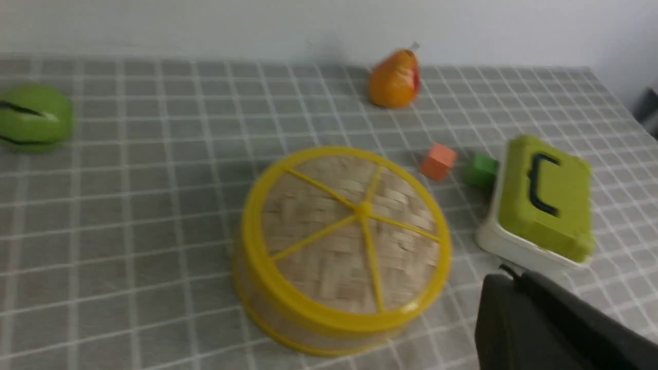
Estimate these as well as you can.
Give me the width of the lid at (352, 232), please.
Approximately 20.5 centimeters
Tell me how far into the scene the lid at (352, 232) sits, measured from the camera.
Approximately 43.8 centimeters
